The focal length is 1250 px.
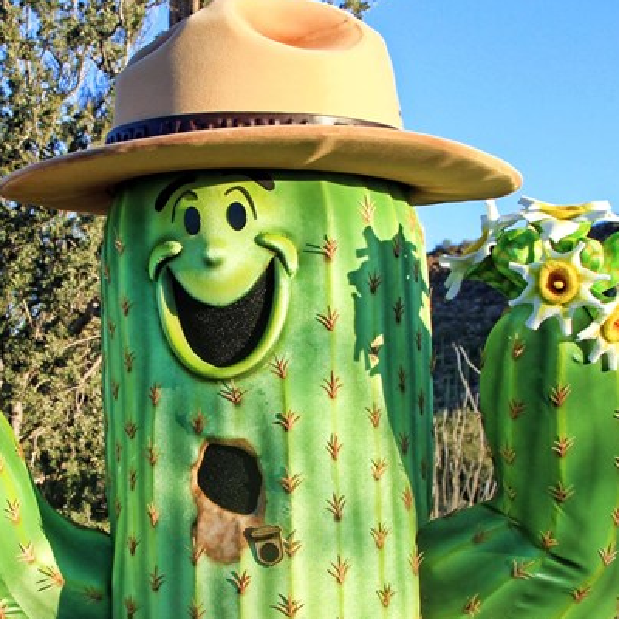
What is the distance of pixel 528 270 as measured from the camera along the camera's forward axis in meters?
2.38

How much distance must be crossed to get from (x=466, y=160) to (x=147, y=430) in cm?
89

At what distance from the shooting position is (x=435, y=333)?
905 inches

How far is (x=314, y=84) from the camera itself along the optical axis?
8.45 ft

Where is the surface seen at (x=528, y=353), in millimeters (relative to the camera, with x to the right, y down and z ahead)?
(424, 86, 2422)

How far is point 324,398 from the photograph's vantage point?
2499 mm

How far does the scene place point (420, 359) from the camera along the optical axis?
2.70 metres

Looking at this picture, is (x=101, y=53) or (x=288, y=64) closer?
(x=288, y=64)

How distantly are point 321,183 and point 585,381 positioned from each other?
0.67 m

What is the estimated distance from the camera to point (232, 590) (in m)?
2.46

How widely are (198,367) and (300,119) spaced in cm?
54

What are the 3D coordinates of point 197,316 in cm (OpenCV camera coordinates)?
(-23, 1, 255)

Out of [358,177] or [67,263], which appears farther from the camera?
[67,263]

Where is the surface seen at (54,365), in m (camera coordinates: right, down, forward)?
(-1.46, 0.32, 7.16)

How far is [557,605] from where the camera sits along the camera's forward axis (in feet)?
8.39

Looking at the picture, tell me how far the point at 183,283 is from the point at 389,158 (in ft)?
1.63

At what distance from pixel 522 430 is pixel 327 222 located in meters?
0.58

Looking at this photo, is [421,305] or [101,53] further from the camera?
[101,53]

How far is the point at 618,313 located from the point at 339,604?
789 mm

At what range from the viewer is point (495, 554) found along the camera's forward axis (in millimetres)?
2597

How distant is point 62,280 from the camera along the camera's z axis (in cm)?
699
